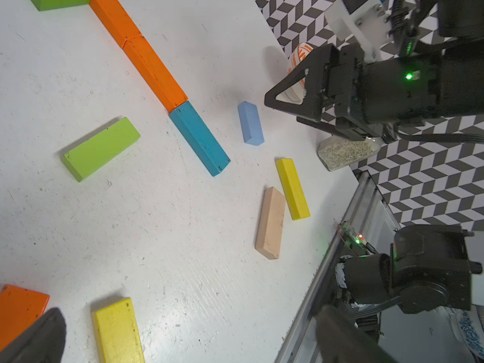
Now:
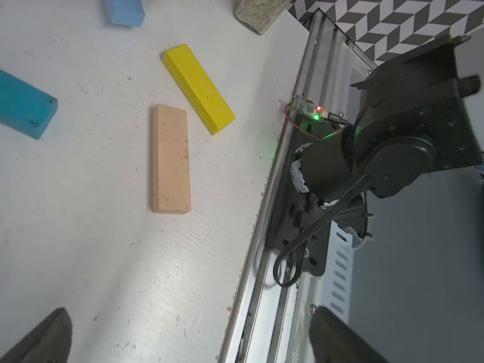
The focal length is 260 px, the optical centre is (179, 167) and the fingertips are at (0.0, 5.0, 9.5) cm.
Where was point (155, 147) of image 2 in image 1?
[266, 211]
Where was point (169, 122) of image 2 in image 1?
[276, 199]
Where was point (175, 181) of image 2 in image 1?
[273, 236]
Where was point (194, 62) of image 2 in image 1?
[294, 171]
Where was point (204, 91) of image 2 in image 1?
[296, 191]
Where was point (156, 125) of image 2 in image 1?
[269, 198]
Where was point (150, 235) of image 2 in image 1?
[251, 261]
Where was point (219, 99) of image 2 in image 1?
[303, 200]
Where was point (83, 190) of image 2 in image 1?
[225, 215]
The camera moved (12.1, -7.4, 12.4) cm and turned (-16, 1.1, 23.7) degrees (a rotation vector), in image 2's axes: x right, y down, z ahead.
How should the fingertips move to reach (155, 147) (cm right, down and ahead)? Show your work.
Match in image 1: (266, 211)
Lens distortion: small
Without the rotation = (266, 211) rotated by (16, -1.1, -23.7) degrees = (257, 102)
Parallax in x = 257 - 155 = 102 px
Pixels from centre = 257 - 179 = 78 px
Depth = (focal length × move right - pixels from centre × move ahead) / parallax = (260 × 12.1 - 78 × 12.4) / 102 = (3146 - 967.2) / 102 = 2178.8 / 102 = 21.4 cm
Right of the camera = (x - centre x) × depth / focal length = (155 - 179) × 21.4 / 260 = -2.0 cm
Down from the camera = (y - centre y) × depth / focal length = (147 - 167) × 21.4 / 260 = -1.6 cm
From the fingertips = (right, down, depth) - fingertips = (-2.0, -1.6, 21.4) - (0.0, 5.0, 9.5) = (-2.0, -6.6, 11.9) cm
Between the fingers? no
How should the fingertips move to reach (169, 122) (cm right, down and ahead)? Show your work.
Match in image 1: (276, 199)
Lens distortion: small
Without the rotation = (276, 199) rotated by (16, -1.1, -23.7) degrees = (263, 86)
Parallax in x = 263 - 169 = 94 px
Pixels from centre = 263 - 179 = 84 px
Depth = (focal length × move right - pixels from centre × move ahead) / parallax = (260 × 12.1 - 84 × 12.4) / 94 = (3146 - 1041.6) / 94 = 2104.4 / 94 = 22.4 cm
Right of the camera ≈ -0.9 cm
Down from the camera ≈ -3.7 cm
From the fingertips = (right, down, depth) - fingertips = (-0.9, -3.7, 22.4) - (0.0, 5.0, 9.5) = (-0.9, -8.7, 12.9) cm
Between the fingers? no
